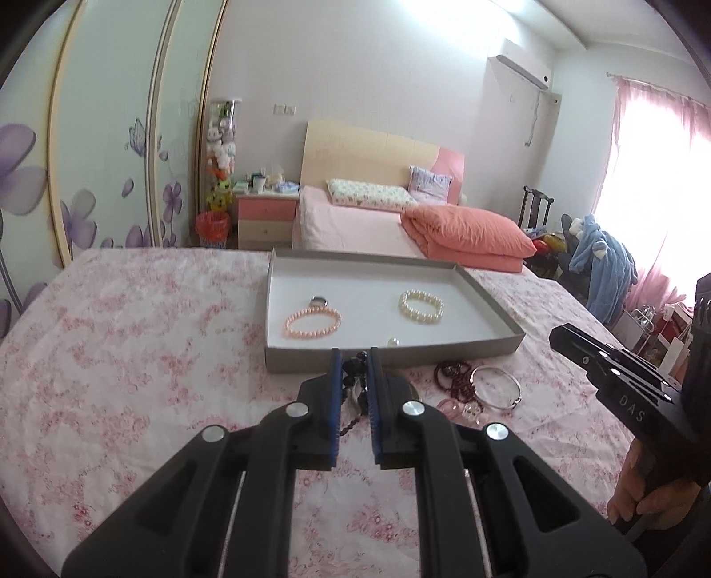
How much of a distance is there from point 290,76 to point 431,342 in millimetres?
2241

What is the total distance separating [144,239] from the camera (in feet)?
3.762

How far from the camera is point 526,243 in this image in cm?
132.1

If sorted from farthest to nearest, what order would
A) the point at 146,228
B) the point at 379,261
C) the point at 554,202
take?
the point at 554,202, the point at 146,228, the point at 379,261

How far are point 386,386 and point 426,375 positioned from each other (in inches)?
7.99

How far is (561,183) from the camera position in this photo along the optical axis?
7.030 ft

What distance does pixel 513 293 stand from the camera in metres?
0.494

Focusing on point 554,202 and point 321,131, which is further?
point 554,202

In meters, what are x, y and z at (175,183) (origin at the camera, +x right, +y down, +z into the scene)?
(-1.186, -0.706, 1.421)

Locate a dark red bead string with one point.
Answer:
(451, 375)

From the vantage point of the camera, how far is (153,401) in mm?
178

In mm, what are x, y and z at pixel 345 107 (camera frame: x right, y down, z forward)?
(-74, -1473, 1855)

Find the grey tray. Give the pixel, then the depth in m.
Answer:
[489,347], 0.299 m

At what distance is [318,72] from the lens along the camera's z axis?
5.377ft

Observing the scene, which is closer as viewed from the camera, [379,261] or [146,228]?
[379,261]

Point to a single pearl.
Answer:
(392,341)

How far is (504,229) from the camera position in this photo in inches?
52.33

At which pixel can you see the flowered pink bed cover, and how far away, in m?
(133, 338), 0.227 m

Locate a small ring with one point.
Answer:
[318,300]

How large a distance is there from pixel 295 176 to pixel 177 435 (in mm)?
2220

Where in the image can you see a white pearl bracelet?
(421, 306)

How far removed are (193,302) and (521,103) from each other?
3.330 meters

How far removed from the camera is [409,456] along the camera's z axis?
6.5 centimetres
